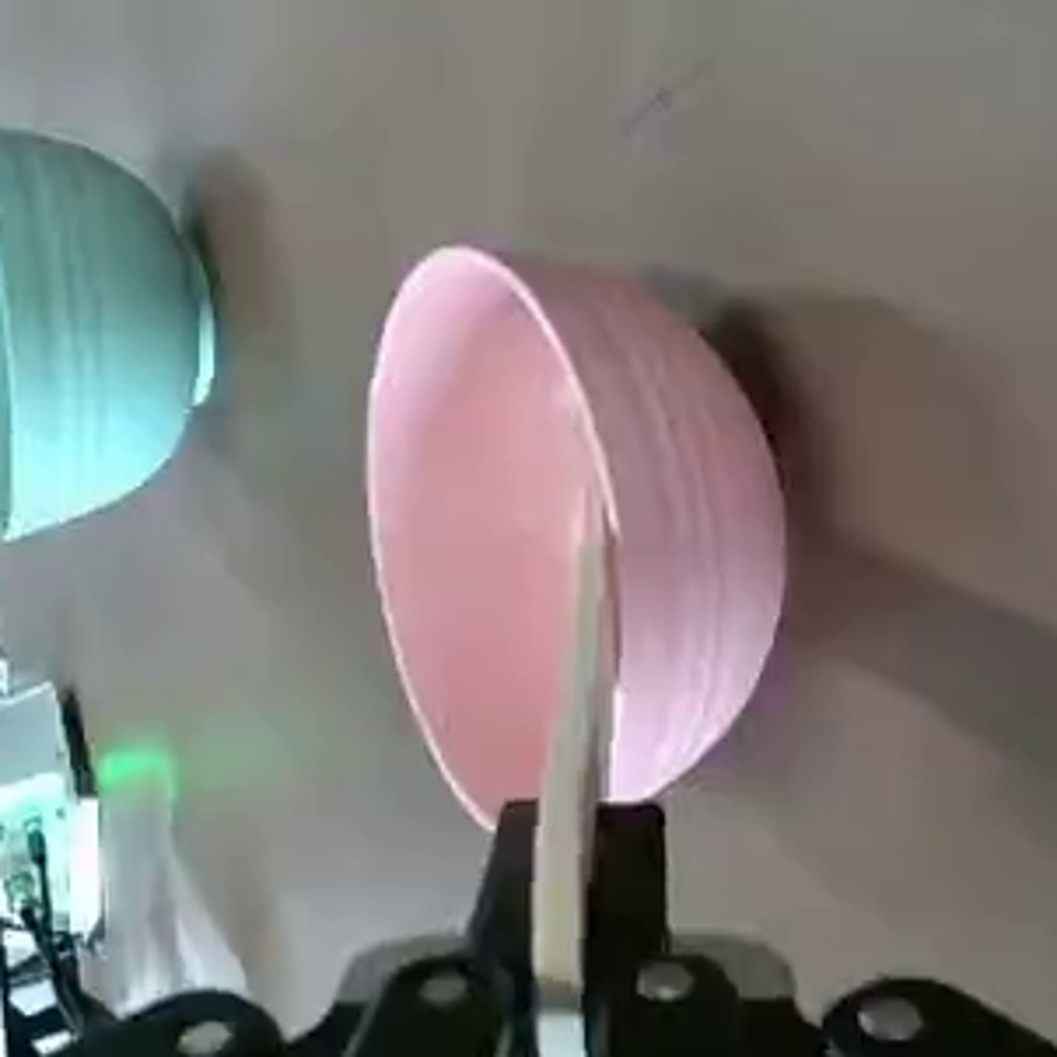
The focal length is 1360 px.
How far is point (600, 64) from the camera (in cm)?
32.5
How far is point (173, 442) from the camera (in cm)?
64.9
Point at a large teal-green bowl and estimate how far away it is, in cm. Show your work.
Pixel: (85, 306)
Edge pixels: (67, 145), (107, 506)
Span in pixels = sqrt((107 - 67)**2 + (506 - 145)**2) = 363 px
Physical span ~ 16.7 cm
Depth = focal length * physical span / span in pixels = 1360 * 16.7 / 363 = 62.6 cm
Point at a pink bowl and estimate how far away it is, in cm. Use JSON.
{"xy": [645, 414], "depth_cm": 23.3}
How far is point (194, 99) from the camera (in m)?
0.651
